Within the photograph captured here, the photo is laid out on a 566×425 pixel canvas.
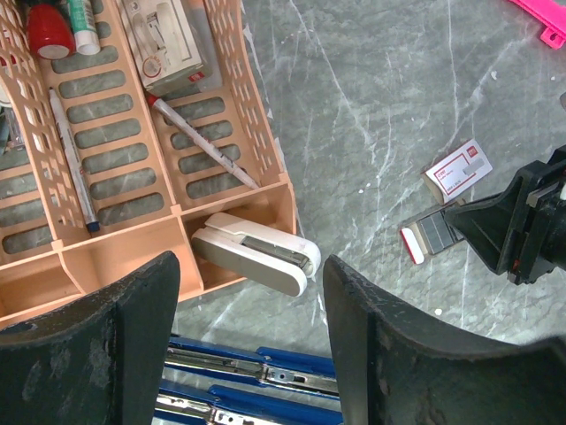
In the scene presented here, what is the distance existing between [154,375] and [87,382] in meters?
0.048

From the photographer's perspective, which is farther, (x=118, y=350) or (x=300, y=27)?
(x=300, y=27)

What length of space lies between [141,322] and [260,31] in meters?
0.349

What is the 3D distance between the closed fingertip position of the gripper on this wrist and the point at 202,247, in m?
0.173

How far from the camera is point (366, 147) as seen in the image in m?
0.391

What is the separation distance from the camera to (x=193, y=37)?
1.008ft

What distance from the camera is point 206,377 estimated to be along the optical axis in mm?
338

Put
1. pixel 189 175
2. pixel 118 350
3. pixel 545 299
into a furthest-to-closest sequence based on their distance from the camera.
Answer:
pixel 545 299
pixel 189 175
pixel 118 350

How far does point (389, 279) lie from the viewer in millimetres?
384

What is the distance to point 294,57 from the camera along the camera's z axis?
38.4cm

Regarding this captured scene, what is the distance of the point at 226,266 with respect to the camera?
30.9 centimetres

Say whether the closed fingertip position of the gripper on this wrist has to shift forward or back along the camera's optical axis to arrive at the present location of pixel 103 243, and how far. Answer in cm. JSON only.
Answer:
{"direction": "forward", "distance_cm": 13.5}

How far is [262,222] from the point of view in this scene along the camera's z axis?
1.151 ft

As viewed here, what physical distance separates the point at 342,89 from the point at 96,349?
1.198 feet

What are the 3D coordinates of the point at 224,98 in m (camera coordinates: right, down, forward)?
(-0.056, -0.107, 0.358)

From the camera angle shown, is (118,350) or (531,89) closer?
(118,350)

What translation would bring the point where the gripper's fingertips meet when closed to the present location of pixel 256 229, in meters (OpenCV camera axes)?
(-0.010, -0.004, 0.164)

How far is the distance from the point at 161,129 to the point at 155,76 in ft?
0.165

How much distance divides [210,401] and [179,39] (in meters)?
0.302

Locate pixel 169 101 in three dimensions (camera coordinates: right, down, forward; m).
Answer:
(-0.105, -0.102, 0.348)

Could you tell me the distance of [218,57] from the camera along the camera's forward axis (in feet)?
1.161

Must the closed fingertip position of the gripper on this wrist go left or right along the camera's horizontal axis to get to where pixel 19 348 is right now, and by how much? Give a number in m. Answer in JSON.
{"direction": "left", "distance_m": 0.024}

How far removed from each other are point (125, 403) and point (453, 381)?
0.250ft

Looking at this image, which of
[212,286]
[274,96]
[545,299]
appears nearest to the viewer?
[212,286]

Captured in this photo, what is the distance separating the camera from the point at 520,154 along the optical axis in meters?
0.429

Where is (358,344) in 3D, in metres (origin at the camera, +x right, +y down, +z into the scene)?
(0.018, 0.032, 0.094)

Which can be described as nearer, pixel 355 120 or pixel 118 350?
pixel 118 350
